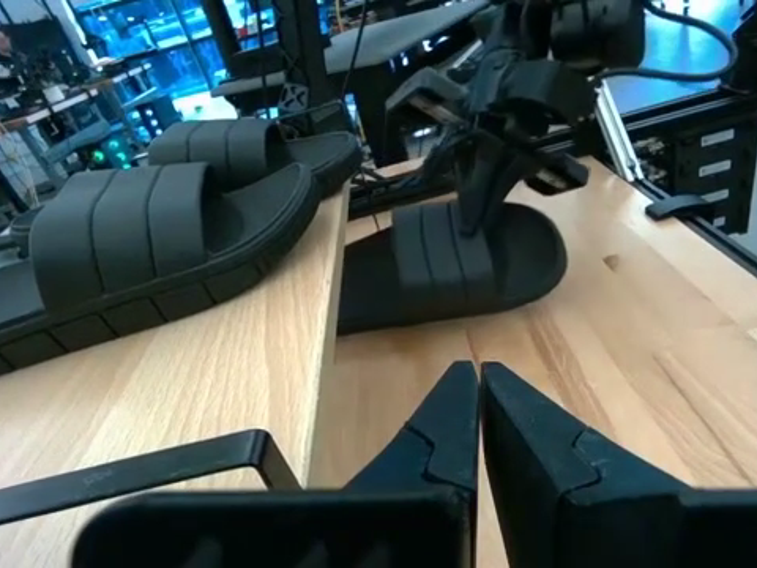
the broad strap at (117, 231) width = 7.8 centimetres
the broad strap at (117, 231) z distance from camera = 23.3 centimetres
